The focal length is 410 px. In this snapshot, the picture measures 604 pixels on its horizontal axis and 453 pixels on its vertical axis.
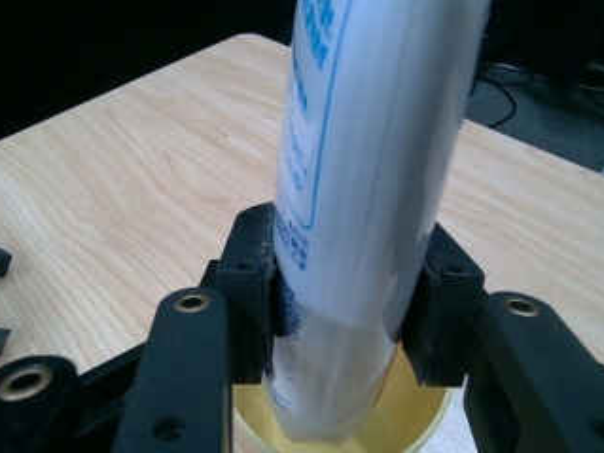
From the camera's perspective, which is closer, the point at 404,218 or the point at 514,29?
the point at 404,218

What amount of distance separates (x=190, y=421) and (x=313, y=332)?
0.033 m

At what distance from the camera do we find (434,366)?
3.12 inches

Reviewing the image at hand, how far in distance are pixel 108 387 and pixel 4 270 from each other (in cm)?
30.1

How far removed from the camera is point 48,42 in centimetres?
71.8

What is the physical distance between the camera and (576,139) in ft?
4.716

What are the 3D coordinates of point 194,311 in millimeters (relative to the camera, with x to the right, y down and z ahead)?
(-18, 14, 68)

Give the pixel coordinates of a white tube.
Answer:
(372, 177)

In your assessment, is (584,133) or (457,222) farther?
(584,133)

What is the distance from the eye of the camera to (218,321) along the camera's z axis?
66mm

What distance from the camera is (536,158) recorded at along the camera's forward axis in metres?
0.368

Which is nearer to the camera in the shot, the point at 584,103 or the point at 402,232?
the point at 402,232

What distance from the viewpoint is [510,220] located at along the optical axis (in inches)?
12.58

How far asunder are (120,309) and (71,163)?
0.187 metres

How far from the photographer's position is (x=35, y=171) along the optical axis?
1.264ft

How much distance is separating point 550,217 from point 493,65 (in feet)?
5.764

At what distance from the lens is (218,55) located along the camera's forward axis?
529 mm

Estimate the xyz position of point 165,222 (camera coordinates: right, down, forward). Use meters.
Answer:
(-0.110, -0.003, 0.332)
